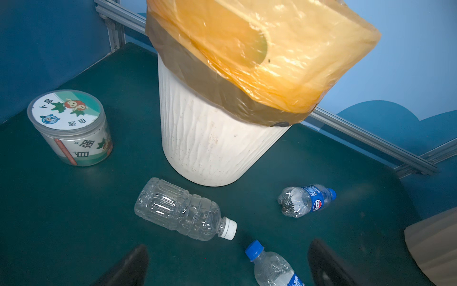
**Question:** Relative to the gripper's fingertips, which is closer, the jar lid or the white cap at (229, 232)?
**Answer:** white cap

**Question:** From the gripper, is the blue-capped bottle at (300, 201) toward the left or right edge of the image?
**Answer:** right

**Question:** Picture the gripper moving 10 inches forward the way it points: would its fingertips end up past the blue-capped bottle? Yes or no?
**Answer:** yes

**Question:** If the robot picked up the jar lid and carried it over to the blue-capped bottle, would it move up or down in the image?
**Answer:** down

